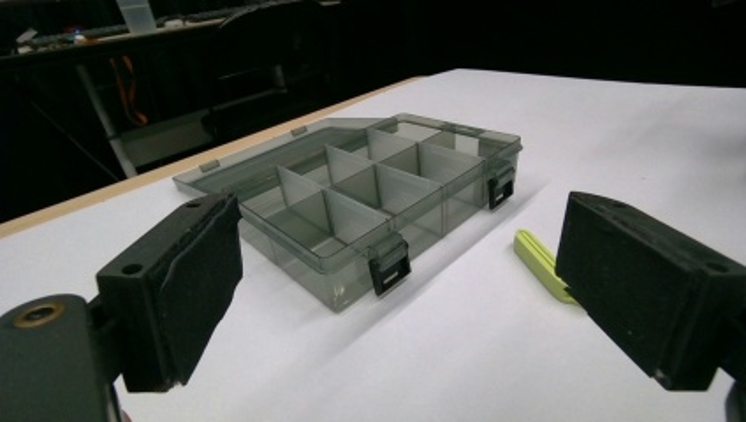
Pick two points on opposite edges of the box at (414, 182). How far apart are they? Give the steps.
True size: about 21.2 cm
Edge pixels: (252, 245), (519, 143)
Apparent size = sqrt((519 - 252)^2 + (245 - 143)^2) = 286 px
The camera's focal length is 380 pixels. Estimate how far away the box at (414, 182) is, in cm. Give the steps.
Depth = focal length * true size / apparent size = 380 * 21.2 / 286 = 28.2 cm
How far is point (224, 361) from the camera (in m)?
0.192
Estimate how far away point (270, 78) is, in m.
1.580
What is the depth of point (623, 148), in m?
0.355
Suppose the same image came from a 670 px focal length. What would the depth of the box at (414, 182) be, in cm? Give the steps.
Depth = focal length * true size / apparent size = 670 * 21.2 / 286 = 49.7 cm
